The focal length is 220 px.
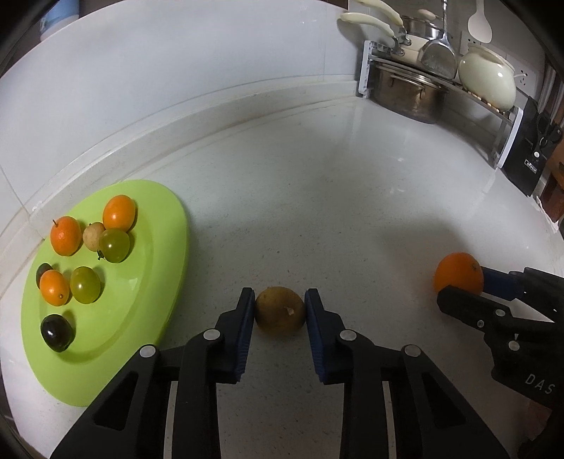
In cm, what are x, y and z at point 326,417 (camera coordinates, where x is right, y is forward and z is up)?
(2.5, 8.7, -9.6)

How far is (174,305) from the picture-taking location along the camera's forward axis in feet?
0.361

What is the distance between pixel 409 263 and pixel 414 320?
0.153 feet

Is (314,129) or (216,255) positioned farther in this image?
(314,129)

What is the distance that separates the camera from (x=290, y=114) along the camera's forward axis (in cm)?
33.2

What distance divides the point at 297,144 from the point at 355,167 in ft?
0.264

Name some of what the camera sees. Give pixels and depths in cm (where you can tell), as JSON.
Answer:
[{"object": "steel pot", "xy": [405, 92], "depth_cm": 34.1}, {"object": "small brown round fruit", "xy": [280, 315], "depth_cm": 10.1}, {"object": "green plate", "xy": [154, 268], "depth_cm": 13.2}, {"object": "rack", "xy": [366, 71], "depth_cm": 38.1}, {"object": "white pot", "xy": [488, 82]}, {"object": "black box", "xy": [529, 155]}]

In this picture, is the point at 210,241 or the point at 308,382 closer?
the point at 308,382

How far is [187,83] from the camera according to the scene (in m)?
0.220

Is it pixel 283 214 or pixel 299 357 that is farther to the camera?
pixel 283 214

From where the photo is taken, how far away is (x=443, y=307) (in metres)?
0.106

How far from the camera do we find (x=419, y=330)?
114 mm

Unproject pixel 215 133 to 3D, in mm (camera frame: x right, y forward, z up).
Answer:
(-96, 287, 158)

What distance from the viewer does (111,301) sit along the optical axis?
0.399 feet

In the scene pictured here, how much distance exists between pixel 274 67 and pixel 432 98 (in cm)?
36.1

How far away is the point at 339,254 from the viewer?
0.506 feet

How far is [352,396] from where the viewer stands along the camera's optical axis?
0.158ft

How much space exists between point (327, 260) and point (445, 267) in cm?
8.6
